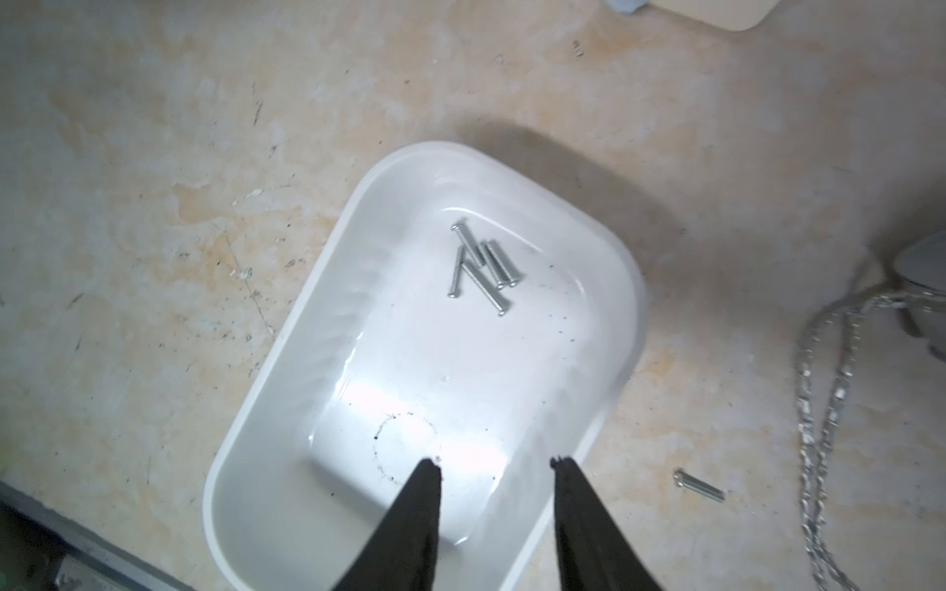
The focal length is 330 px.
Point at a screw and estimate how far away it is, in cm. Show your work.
Pixel: (490, 294)
Opposite edges: (464, 260), (505, 313)
Apparent size = sqrt((505 - 464)^2 + (313 - 260)^2) = 67 px
Actual size: about 4.4 cm
Depth = focal length * actual size / apparent size = 330 * 4.4 / 67 = 21.7 cm
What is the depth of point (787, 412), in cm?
21.4
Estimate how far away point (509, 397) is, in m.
0.226
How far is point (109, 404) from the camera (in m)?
0.250
